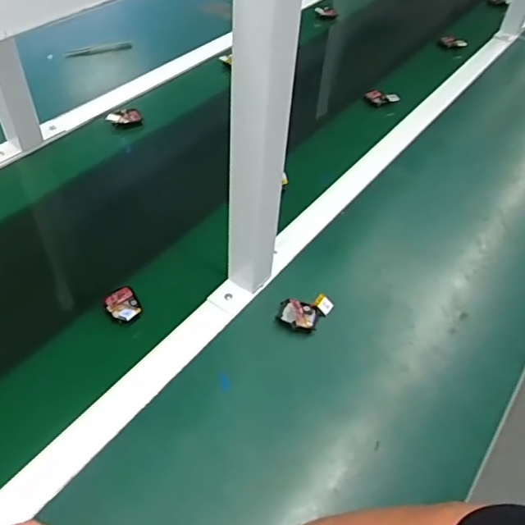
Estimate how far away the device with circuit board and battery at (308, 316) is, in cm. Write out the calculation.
Endpoints: (275, 316), (333, 309)
Real size ~ 6.8 cm
Size in the image = sqrt((333 - 275)**2 + (316 - 309)**2) = 58 px
Focal length ~ 520 px
Depth = focal length * real size / size in the image = 520 * 6.8 / 58 = 61.0 cm
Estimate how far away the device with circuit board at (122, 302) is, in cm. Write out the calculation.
Endpoints: (115, 290), (131, 321)
Real size ~ 4.1 cm
Size in the image = sqrt((131 - 115)**2 + (321 - 290)**2) = 35 px
Depth = focal length * real size / size in the image = 520 * 4.1 / 35 = 60.9 cm
